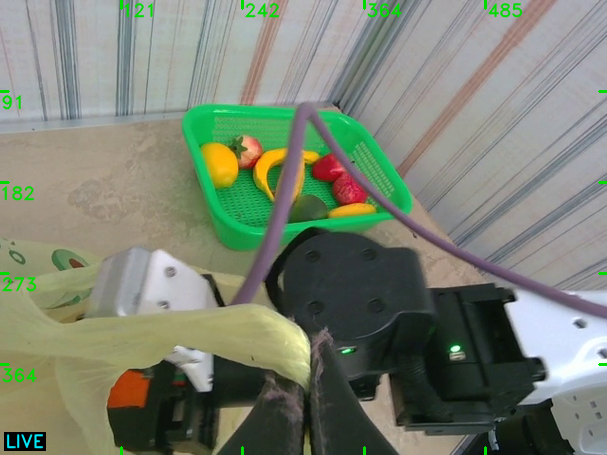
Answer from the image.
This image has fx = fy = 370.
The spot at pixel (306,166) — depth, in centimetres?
Around 74.5 cm
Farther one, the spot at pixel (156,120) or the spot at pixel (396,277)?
The spot at pixel (156,120)
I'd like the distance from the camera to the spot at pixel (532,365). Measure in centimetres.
Around 19.7 cm
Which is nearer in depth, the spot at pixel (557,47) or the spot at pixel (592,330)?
The spot at pixel (592,330)
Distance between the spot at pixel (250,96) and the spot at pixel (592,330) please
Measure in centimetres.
Around 76.2 cm
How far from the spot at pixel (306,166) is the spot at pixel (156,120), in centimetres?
Around 29.6 cm
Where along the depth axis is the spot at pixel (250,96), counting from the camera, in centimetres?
Around 82.3 cm
